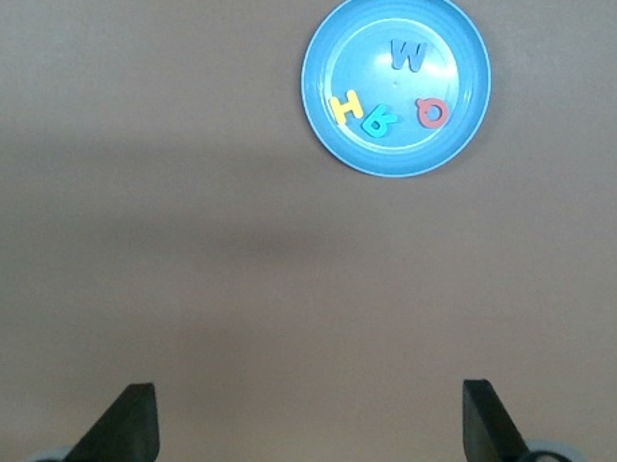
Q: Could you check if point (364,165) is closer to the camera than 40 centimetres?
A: No
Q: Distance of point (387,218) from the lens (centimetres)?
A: 59.3 centimetres
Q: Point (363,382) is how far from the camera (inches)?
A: 25.6 inches
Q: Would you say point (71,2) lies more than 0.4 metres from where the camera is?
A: Yes
